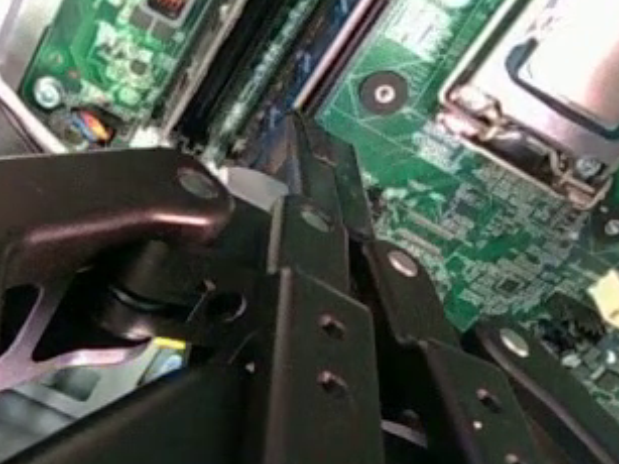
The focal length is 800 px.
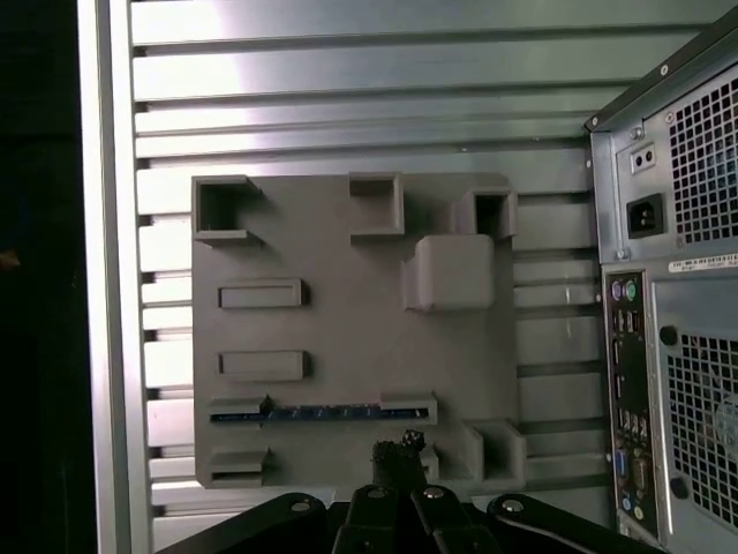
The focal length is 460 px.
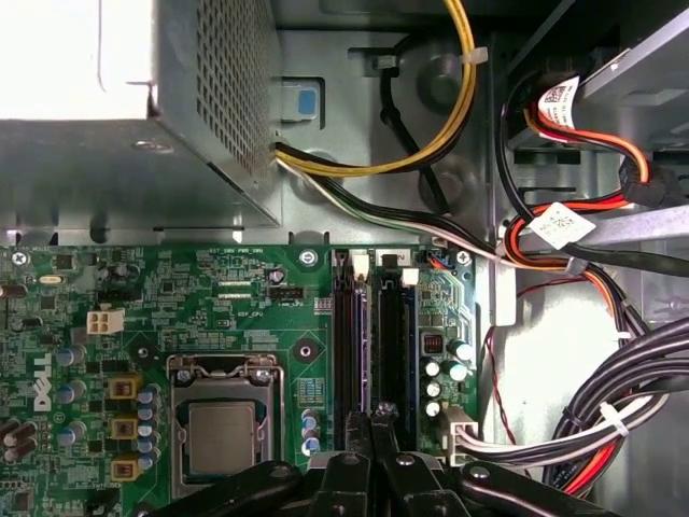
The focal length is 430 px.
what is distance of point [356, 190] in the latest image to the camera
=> About 21.1 centimeters from the camera.
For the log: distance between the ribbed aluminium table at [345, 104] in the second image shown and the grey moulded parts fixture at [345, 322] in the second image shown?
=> It's about 15.1 centimeters.
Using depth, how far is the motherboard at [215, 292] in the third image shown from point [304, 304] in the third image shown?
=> Straight line: 4.1 centimeters.
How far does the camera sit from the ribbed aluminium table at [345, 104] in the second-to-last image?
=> About 31.7 centimeters from the camera.
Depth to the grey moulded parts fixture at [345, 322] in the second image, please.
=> The depth is 30.5 centimeters.
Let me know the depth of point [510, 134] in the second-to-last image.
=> Roughly 31.9 centimeters from the viewpoint.
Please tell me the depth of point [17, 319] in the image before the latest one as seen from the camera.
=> Point [17, 319] in the image before the latest one sits about 107.4 centimeters away.
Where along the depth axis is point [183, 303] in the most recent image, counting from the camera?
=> I'd say 19.8 centimeters.
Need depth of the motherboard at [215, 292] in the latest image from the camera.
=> It's about 19.9 centimeters away.
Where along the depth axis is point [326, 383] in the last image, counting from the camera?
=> Close to 19.9 centimeters.
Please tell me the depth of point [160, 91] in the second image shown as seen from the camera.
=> That's 31.5 centimeters.
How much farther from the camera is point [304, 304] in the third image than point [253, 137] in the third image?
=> My estimate is 6.4 centimeters.
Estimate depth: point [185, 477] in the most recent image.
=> Its depth is about 19.1 centimeters.
